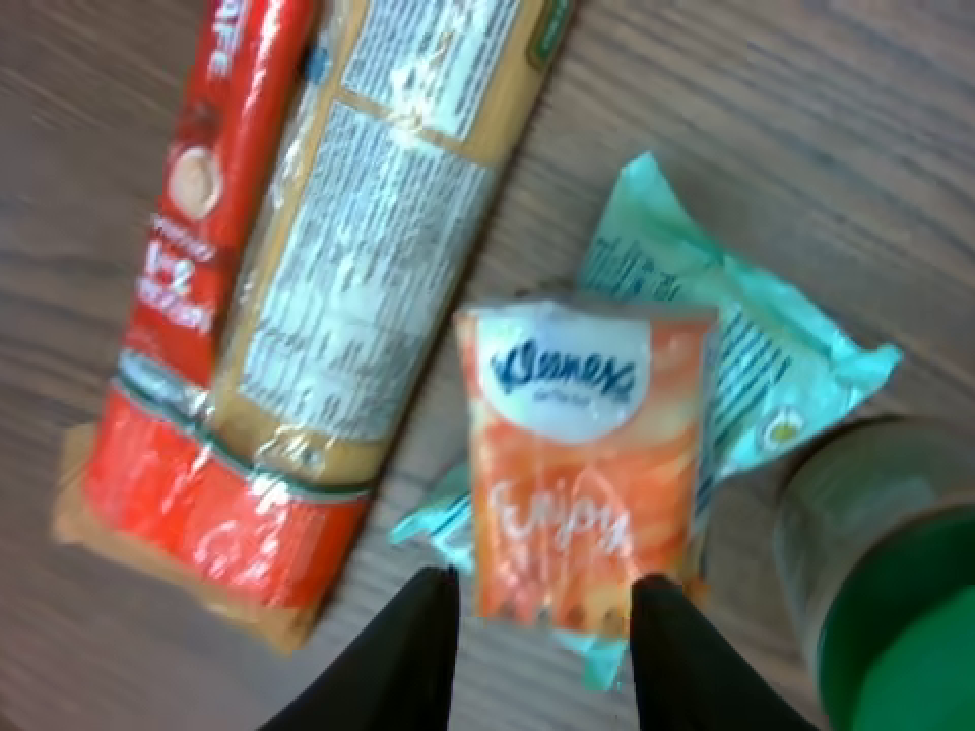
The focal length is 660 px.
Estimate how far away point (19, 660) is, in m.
0.25
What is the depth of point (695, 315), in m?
0.13
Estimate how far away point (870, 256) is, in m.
0.17
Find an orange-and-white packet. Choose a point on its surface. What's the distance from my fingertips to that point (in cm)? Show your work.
Where the fingertips would meet: pixel (545, 604), depth ≈ 9.5 cm
Orange-and-white packet: pixel (586, 374), depth ≈ 12.8 cm
Forward = object depth - fingertip depth = 12.8 - 9.5 = 3.3 cm
Right of the fingertips ≈ 0.8 cm
Down from the fingertips ≈ -3.3 cm
Straight-line distance = sqrt(forward^2 + right^2 + down^2) = sqrt(3.3^2 + 0.8^2 + (-3.3)^2) = 4.7 cm
